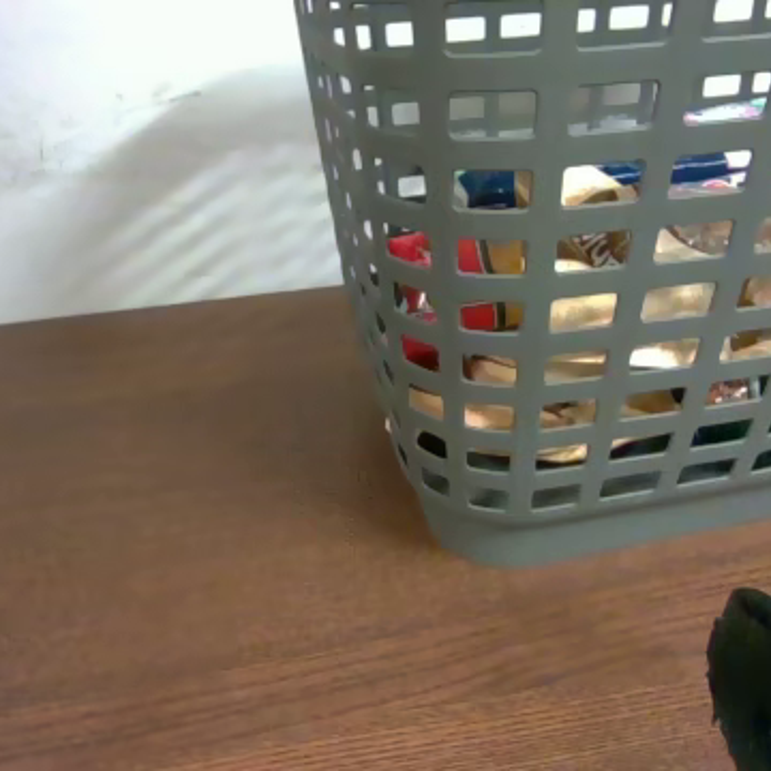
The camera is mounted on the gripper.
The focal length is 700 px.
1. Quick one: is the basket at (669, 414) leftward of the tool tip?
No.
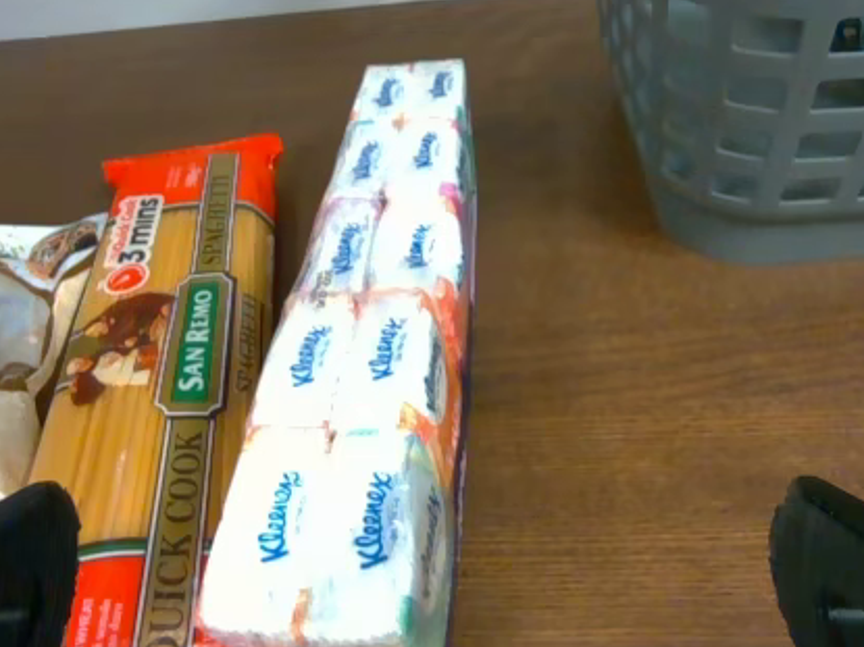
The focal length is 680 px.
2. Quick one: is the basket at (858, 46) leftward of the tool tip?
No.
